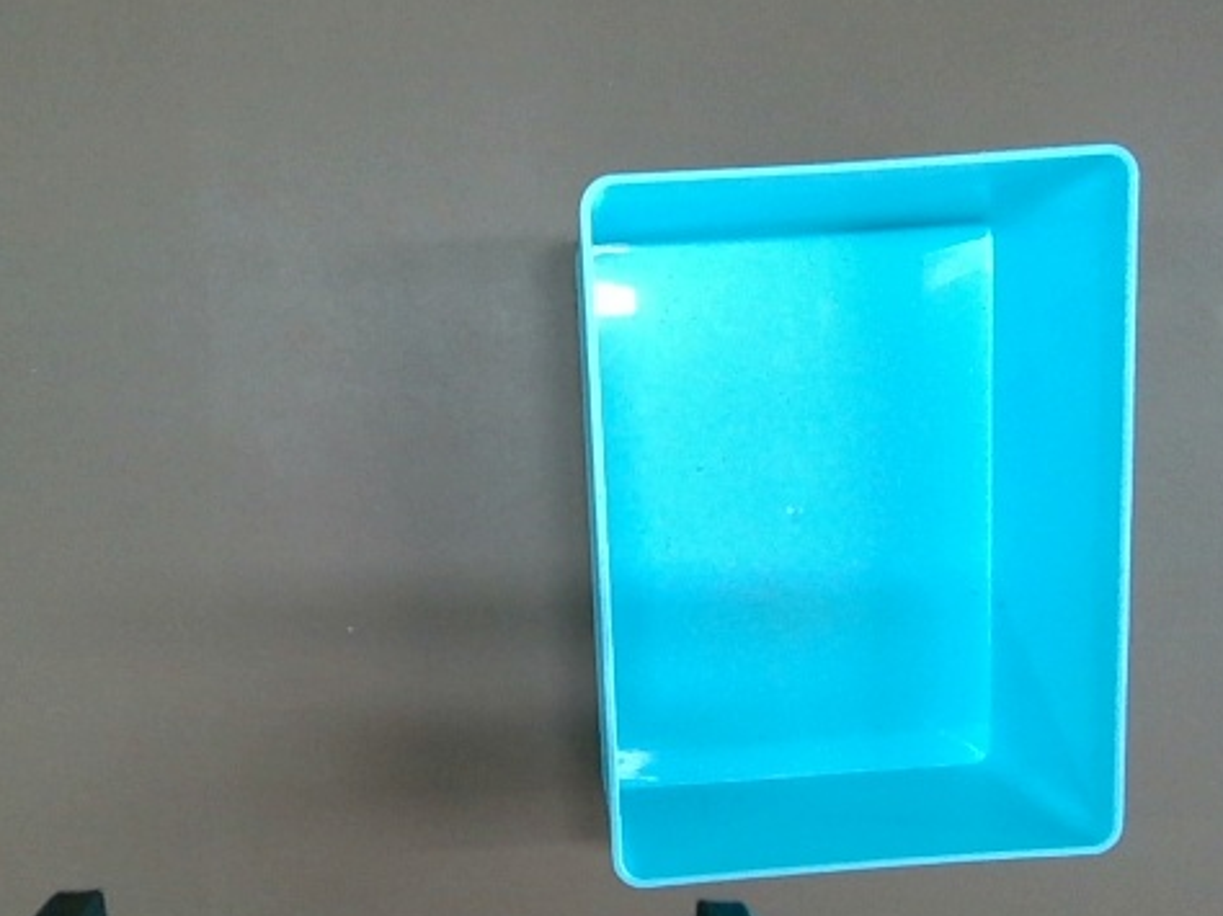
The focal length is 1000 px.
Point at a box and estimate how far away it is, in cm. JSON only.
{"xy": [1064, 509], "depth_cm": 49.8}
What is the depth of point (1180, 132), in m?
0.52
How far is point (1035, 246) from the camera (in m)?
0.50
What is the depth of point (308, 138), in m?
0.52
